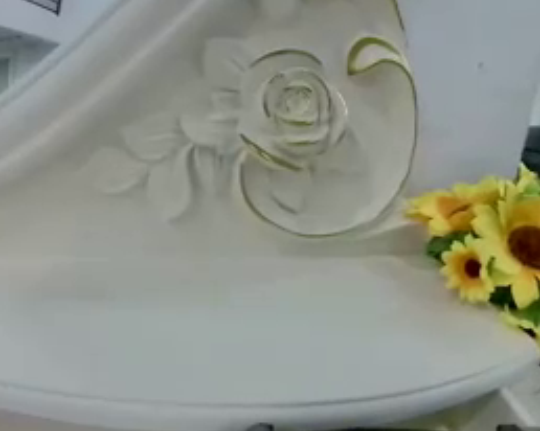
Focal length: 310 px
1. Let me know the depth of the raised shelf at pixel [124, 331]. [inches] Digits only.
5.6
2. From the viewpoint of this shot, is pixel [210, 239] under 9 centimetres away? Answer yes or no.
No.
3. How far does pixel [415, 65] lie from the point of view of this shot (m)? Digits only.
0.226
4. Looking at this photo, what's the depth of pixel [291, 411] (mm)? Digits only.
98
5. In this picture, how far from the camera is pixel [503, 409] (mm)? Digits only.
104
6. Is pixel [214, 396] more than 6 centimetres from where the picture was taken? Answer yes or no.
Yes.
